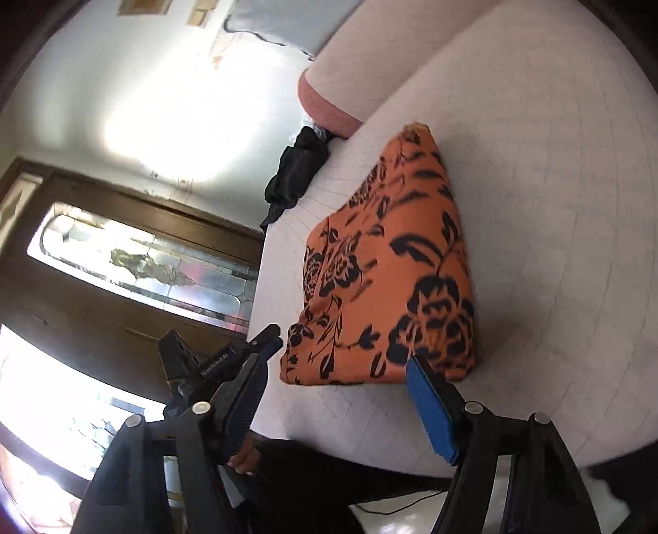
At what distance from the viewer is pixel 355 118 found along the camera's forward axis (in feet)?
1.914

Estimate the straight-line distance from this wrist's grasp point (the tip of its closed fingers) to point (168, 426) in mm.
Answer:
88

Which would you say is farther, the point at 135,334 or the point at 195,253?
the point at 195,253

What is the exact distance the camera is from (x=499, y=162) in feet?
0.627

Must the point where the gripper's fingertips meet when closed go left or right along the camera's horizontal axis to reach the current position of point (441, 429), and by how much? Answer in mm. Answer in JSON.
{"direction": "right", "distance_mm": 35}

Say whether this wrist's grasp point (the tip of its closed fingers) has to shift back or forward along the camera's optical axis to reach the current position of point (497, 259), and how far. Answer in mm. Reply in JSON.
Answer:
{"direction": "forward", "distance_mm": 51}

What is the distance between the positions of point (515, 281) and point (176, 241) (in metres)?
1.361

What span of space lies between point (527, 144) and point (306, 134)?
2.121ft

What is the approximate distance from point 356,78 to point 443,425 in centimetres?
72.0

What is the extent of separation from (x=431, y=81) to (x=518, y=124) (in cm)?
26.4

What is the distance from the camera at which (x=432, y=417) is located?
0.259ft

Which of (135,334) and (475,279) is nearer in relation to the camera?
(475,279)

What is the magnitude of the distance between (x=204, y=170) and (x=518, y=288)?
136.8 centimetres

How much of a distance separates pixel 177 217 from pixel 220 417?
1.382 meters

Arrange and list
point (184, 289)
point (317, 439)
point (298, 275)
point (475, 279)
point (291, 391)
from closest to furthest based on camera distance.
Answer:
point (475, 279), point (317, 439), point (291, 391), point (298, 275), point (184, 289)

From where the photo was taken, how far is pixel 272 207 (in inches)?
40.90

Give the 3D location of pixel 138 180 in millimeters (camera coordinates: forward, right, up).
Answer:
(1039, -1134, 624)

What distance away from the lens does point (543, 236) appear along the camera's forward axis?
144 mm

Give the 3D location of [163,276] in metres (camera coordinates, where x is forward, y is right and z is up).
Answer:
(1.040, -0.836, 0.059)

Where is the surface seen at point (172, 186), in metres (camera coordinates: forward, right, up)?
(1.139, -0.921, 0.582)

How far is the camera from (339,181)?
0.553m

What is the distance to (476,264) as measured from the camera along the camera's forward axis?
0.199 m

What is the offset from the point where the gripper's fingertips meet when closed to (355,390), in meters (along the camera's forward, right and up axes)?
(0.170, 0.026, -0.092)

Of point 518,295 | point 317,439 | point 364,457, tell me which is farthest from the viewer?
point 317,439

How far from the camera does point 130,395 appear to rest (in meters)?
0.816

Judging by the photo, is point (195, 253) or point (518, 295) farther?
point (195, 253)

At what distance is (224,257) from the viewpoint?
3.944 feet
